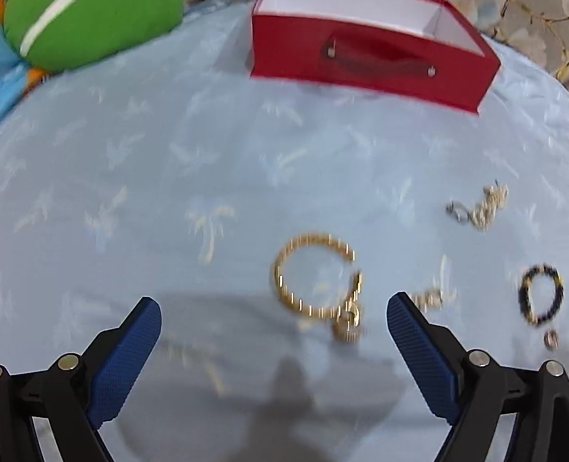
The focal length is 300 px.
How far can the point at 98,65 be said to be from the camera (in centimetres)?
38.0

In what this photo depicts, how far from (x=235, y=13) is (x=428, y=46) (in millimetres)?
364

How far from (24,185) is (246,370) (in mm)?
285

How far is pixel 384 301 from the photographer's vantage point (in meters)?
0.19

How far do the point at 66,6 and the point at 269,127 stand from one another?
43.5 cm

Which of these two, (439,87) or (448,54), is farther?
(439,87)

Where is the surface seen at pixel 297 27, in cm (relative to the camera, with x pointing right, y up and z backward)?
(1.8, 22.9, -28.8)

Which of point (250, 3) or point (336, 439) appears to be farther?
point (250, 3)

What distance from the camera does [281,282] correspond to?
0.636 ft

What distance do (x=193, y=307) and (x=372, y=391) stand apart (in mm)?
121

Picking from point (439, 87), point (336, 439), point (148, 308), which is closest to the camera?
point (148, 308)

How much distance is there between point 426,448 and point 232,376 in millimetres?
128

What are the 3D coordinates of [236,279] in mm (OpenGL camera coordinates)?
(-31, -32, -194)

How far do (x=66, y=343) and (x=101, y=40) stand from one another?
1.566 ft

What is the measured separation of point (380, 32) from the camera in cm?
28.0

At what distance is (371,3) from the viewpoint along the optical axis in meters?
0.43

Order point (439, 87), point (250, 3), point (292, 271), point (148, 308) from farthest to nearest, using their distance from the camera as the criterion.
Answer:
point (250, 3), point (439, 87), point (292, 271), point (148, 308)

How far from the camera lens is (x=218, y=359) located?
164mm

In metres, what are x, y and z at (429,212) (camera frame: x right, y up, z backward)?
(0.123, 0.014, -0.238)

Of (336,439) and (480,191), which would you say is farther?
(480,191)

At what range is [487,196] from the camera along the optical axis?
0.25 m

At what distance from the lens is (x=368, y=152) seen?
27.5 centimetres

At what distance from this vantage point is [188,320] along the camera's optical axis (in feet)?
0.58
